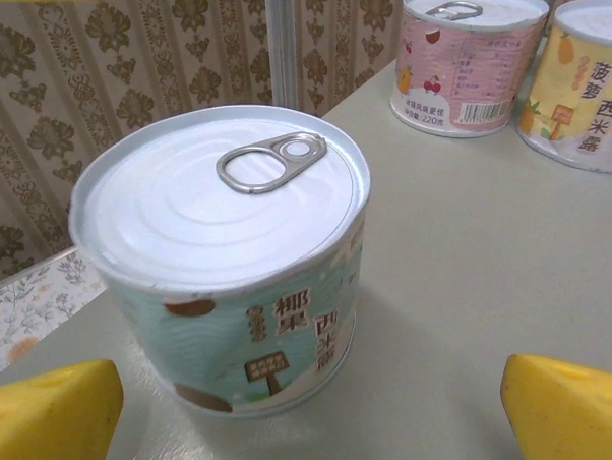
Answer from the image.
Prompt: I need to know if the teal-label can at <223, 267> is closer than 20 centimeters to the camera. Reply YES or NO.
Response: YES

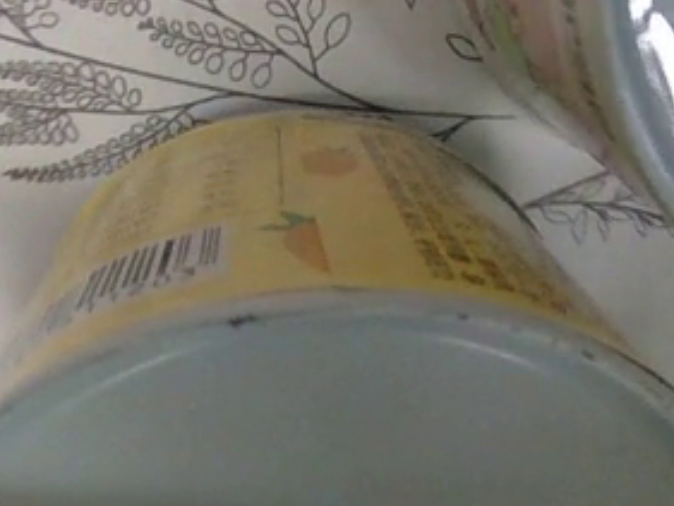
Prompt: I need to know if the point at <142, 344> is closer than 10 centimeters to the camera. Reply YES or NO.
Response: YES

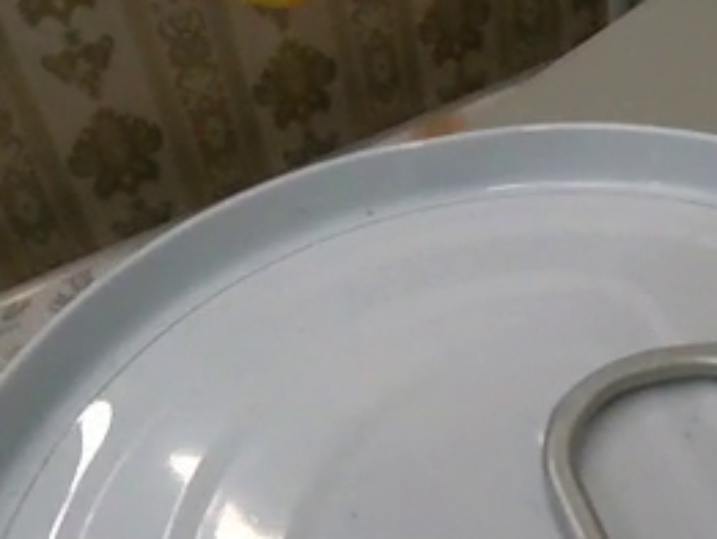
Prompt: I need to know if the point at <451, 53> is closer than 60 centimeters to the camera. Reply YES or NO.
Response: NO

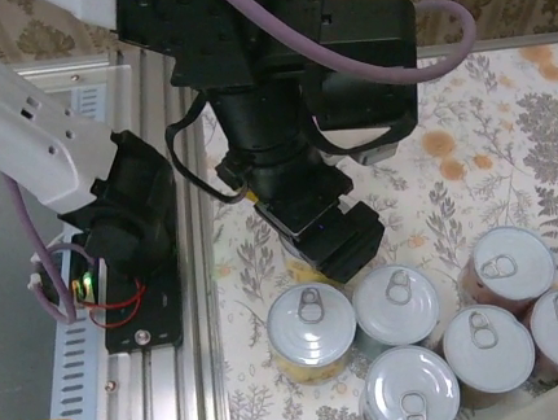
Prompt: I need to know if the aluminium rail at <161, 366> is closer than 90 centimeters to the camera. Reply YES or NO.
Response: YES

